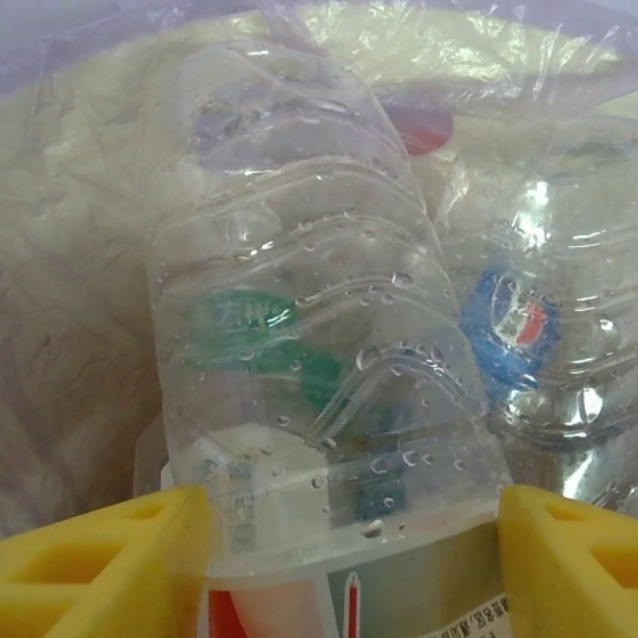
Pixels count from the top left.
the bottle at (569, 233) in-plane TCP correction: 75 mm right and 10 mm up
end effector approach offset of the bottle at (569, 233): 106 mm
